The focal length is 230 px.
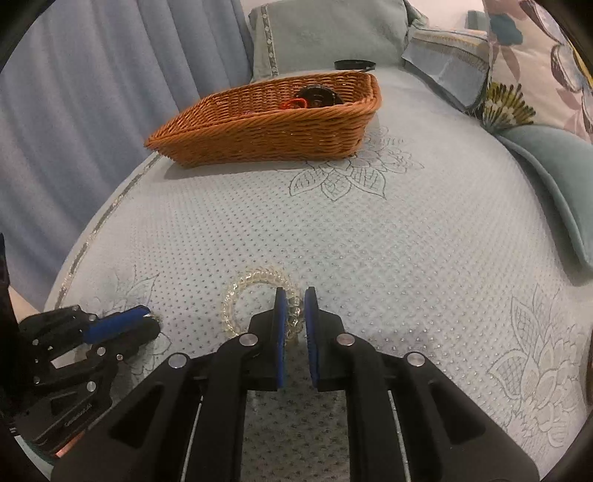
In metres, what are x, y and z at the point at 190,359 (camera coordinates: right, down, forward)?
(-0.037, 0.041, 0.065)

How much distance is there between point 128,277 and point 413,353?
0.229 metres

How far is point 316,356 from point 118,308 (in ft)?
0.608

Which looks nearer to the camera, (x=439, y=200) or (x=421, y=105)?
(x=439, y=200)

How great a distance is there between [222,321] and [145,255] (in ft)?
0.394

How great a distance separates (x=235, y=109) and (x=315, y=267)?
13.10 inches

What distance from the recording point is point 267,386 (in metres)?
0.065

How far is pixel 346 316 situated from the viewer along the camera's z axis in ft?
0.386

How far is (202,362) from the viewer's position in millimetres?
68

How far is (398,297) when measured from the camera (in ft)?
0.383

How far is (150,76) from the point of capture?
45.2cm

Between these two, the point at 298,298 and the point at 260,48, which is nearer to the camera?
the point at 298,298

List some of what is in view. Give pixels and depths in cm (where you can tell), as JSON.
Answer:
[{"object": "clear beaded bracelet", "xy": [234, 294]}, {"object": "brown wicker basket", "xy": [267, 130], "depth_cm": 18.8}]

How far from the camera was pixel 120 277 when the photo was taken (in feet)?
0.577

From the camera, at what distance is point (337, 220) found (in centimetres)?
16.2

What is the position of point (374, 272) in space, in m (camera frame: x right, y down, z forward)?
(0.047, 0.019, 0.131)

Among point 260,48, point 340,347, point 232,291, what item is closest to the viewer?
point 340,347

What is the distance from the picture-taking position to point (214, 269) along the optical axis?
0.156 m
